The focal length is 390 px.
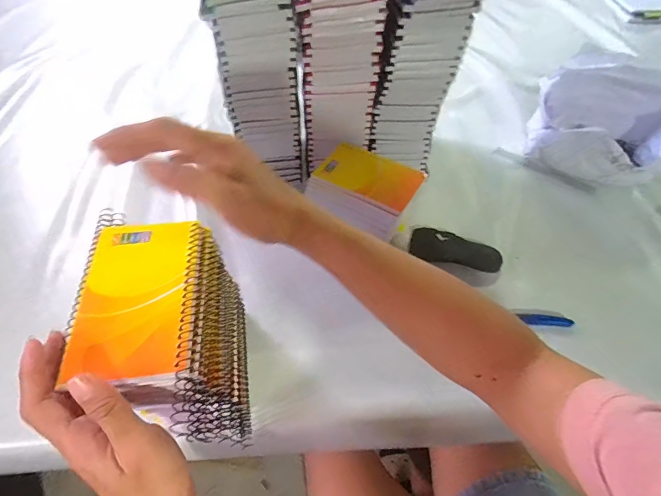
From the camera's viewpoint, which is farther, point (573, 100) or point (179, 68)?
point (179, 68)

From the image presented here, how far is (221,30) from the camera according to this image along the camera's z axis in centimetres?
41.0

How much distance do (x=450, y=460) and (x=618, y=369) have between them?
0.923 feet

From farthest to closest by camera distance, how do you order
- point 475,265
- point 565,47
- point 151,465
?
point 565,47, point 475,265, point 151,465

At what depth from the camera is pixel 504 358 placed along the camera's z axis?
280 mm

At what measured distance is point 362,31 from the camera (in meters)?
0.427

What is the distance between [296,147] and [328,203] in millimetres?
112

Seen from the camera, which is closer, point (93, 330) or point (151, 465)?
point (151, 465)

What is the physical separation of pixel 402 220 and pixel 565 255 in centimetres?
23.2

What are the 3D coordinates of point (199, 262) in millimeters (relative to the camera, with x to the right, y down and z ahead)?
(-103, 11, 296)

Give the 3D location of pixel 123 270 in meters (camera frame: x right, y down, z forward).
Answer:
(-0.159, 0.017, 0.288)

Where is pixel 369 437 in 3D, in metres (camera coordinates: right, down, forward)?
(0.041, 0.204, 0.420)

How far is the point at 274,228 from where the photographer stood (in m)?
0.249

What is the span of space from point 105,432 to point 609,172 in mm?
626

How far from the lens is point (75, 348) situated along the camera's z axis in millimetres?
247

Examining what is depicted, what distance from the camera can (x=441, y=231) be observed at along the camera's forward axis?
21.16 inches

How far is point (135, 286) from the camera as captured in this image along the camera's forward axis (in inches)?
11.06

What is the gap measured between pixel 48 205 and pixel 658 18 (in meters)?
1.330

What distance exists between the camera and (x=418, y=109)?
0.545m

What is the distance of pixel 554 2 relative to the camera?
101.7 cm

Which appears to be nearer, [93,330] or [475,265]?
[93,330]

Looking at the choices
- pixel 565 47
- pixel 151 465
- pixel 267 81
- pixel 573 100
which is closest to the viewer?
pixel 151 465

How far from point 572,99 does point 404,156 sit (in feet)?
0.979
